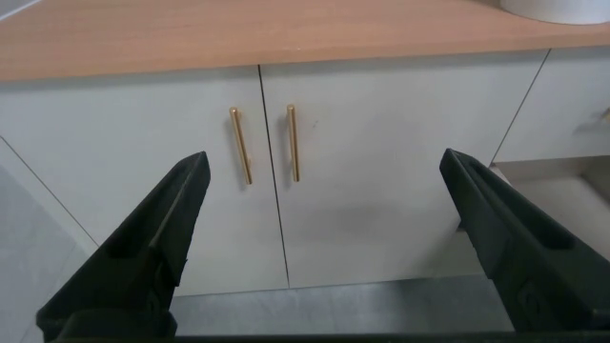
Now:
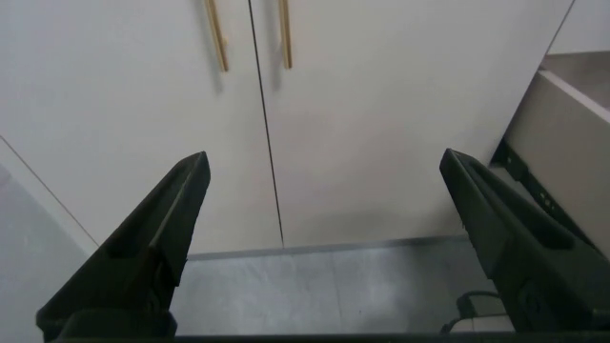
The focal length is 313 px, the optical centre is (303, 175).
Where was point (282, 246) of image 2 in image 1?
[288, 286]
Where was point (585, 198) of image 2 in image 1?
hidden
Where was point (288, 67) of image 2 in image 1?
[296, 179]
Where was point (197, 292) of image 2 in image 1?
[216, 323]
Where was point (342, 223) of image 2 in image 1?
[338, 270]
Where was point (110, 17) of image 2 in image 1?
[167, 153]
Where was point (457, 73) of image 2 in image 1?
[426, 176]
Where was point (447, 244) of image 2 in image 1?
[429, 280]
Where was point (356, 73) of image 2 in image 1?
[348, 178]
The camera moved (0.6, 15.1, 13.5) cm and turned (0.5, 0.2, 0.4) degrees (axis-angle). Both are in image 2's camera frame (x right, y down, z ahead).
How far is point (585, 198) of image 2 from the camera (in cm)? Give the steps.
In image 1: hidden, so can't triangulate
Estimated depth ≈ 41.5 cm
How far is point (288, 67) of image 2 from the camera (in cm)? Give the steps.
In image 1: (296, 179)
Lens distortion: small
Corrected for the turn = (296, 179) rotated by (-0.5, -0.2, -0.4) degrees = (295, 182)
Shift in y = 182 - 67 = 115 px
Pixels from centre = 182 - 175 = 7 px
Depth = (focal length · move down - pixels from centre · move ahead) / shift = (313 · 15.1 - 7 · 13.5) / 115 = (4726.3 - 94.5) / 115 = 4631.8 / 115 = 40.3 cm
